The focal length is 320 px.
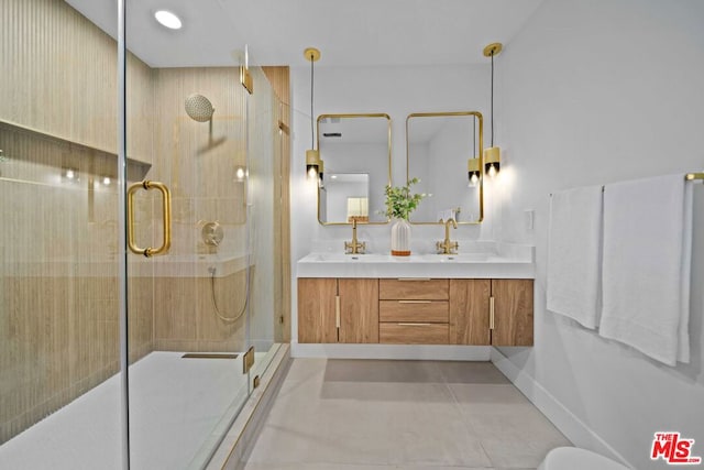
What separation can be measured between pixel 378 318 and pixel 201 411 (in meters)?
1.00

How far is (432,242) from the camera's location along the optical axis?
2.53 metres

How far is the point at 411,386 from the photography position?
6.87 feet

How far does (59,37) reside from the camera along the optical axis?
0.94m

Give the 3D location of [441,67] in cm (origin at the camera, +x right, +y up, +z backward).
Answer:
(71, 132, -249)

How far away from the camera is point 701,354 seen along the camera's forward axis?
1.00 metres

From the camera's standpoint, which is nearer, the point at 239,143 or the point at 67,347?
the point at 67,347

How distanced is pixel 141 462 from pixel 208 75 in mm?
1465

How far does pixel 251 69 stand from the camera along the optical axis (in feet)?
5.87

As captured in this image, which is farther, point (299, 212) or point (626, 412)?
point (299, 212)

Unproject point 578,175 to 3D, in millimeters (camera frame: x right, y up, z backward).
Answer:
(1121, 294, -1562)

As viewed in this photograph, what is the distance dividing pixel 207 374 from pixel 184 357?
165 millimetres

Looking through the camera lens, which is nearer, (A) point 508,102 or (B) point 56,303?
(B) point 56,303

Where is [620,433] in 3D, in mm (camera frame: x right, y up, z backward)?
(1109, -817, -1300)

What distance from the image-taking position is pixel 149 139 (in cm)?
107

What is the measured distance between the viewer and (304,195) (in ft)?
8.39

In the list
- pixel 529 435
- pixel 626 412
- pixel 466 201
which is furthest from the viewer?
pixel 466 201

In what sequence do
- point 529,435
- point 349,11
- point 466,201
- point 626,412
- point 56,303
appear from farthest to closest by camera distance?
point 466,201 → point 349,11 → point 529,435 → point 626,412 → point 56,303

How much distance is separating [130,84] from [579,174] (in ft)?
6.28

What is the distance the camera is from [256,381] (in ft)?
6.07

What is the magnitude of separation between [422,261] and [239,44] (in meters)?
1.57

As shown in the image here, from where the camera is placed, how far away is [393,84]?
2521mm

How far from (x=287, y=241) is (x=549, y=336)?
187 centimetres
